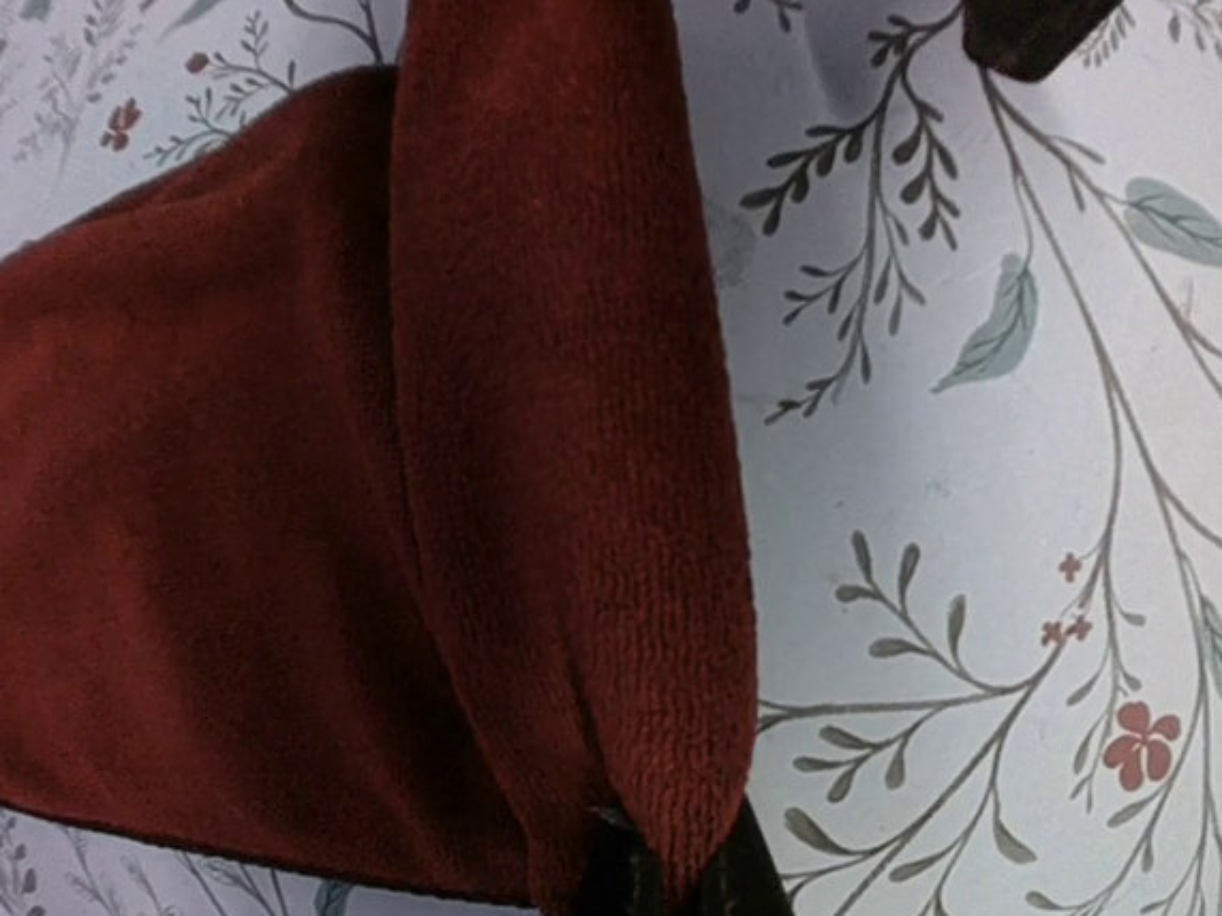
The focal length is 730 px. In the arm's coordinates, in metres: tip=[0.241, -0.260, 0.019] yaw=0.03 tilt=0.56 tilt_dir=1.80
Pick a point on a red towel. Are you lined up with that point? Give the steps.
Red towel: pixel (377, 589)
Where the gripper would land: (681, 818)
Error right in the image ≈ -0.049 m
Error up in the image ≈ 0.030 m
Image right, in the arm's axes = (cos(yaw), sin(yaw)) = (cos(0.03), sin(0.03)) = (1.000, 0.030)
Image up, in the arm's axes = (-sin(yaw), cos(yaw)) = (-0.030, 1.000)
Move = error right × image right + error up × image up = -0.049 × (1.000, 0.030) + 0.030 × (-0.030, 1.000) = (-0.050, 0.029) m
New position = tip + move = (0.241, -0.260) + (-0.050, 0.029) = (0.191, -0.231) m
Distance to move = √((-0.050)² + 0.029²) = 0.058 m
Lined up (within 0.02 m)? 0.058 ≥ 0.02, so no
